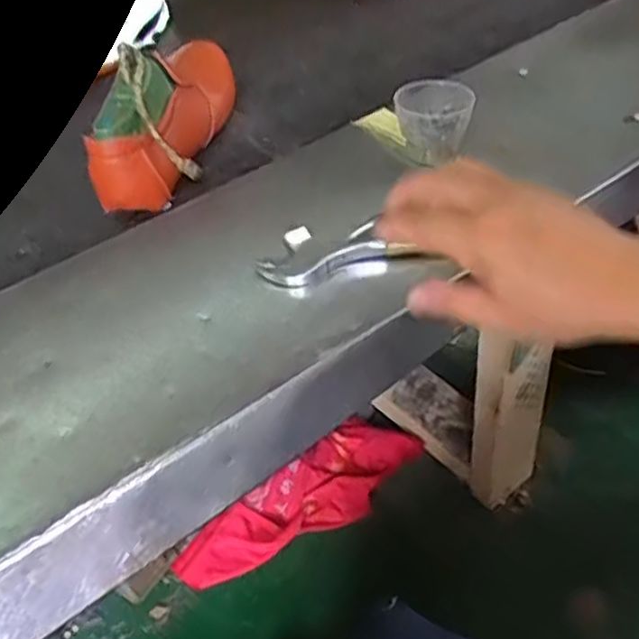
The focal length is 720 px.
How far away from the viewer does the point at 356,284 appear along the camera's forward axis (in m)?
0.506

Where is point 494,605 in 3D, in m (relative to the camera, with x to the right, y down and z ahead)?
(0.254, 0.415, 1.040)

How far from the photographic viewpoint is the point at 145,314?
512 millimetres

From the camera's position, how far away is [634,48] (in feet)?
2.689

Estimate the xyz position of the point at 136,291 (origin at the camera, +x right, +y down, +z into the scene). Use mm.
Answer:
(-134, -21, 532)

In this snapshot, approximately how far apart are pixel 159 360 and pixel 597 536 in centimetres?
86.8

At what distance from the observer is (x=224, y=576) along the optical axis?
3.608 feet

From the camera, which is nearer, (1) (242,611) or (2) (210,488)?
(2) (210,488)

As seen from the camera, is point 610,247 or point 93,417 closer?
point 610,247

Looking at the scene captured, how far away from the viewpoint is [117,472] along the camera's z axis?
1.342ft

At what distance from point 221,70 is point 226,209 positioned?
26.6 cm

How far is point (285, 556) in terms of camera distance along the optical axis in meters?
1.115

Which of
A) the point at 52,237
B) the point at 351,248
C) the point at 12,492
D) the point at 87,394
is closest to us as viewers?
the point at 12,492

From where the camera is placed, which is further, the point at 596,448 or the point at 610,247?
the point at 596,448

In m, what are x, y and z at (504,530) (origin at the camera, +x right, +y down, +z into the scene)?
(0.286, 0.325, 1.105)

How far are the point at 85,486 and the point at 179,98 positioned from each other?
16.63 inches

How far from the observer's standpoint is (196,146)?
27.69 inches

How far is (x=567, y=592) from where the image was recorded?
1.036m

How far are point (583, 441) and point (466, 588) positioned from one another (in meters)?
0.319

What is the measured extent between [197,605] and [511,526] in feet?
1.612

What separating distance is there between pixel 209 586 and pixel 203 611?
37 mm

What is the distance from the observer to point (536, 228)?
0.367m

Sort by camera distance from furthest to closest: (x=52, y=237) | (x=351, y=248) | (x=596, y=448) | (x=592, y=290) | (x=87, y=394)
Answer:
(x=596, y=448), (x=52, y=237), (x=351, y=248), (x=87, y=394), (x=592, y=290)
